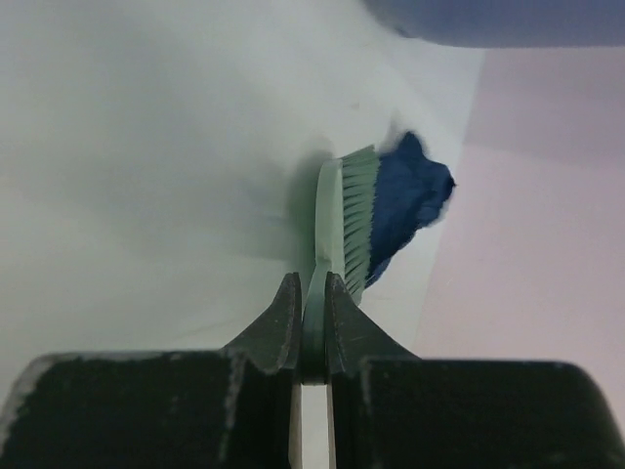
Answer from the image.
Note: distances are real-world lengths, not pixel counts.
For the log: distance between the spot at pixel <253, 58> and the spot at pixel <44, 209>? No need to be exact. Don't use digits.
One hundred eight millimetres.
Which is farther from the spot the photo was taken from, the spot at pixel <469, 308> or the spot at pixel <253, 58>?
The spot at pixel <469, 308>.
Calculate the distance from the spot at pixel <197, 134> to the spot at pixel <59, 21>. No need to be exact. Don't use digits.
Fifty-eight millimetres.
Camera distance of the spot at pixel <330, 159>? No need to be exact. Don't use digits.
Two hundred thirty-six millimetres.
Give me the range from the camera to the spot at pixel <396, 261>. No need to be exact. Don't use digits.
Three hundred forty-eight millimetres.
